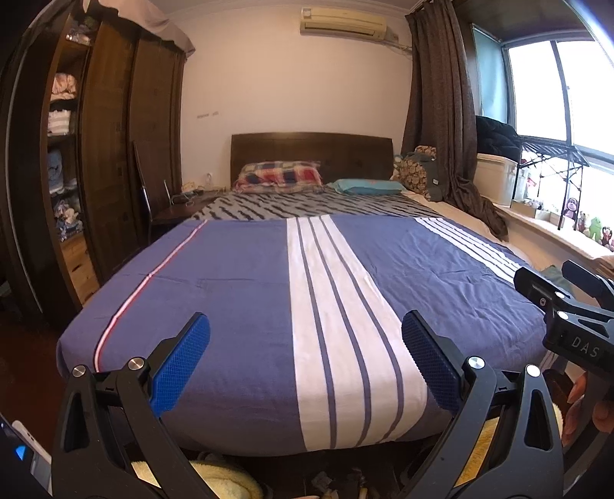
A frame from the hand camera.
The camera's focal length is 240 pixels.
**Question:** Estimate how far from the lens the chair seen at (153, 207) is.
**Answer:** 56.9 in

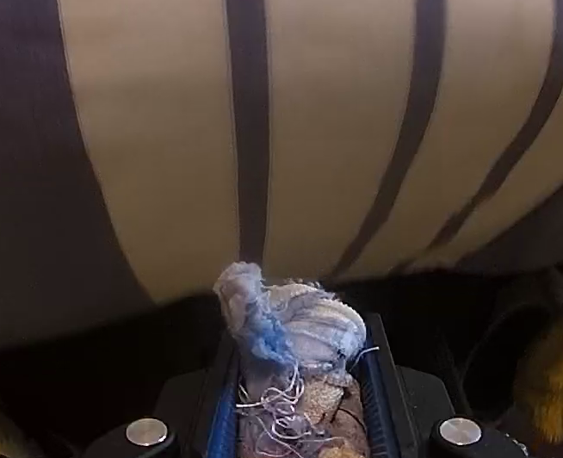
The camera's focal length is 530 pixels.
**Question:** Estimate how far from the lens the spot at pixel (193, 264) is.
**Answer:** 8.2 in

